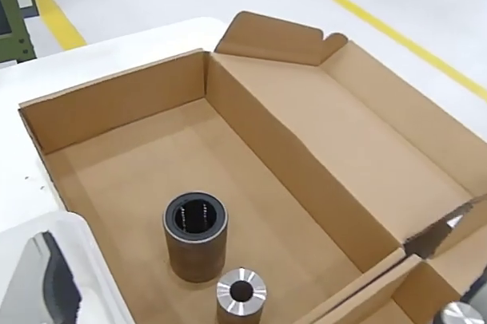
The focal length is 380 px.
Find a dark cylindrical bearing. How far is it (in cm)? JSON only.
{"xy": [197, 238], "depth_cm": 28.8}
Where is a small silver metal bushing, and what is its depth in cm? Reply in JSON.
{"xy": [240, 301], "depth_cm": 30.3}
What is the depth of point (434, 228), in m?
0.296
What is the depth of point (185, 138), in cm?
44.2
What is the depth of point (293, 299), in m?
0.338
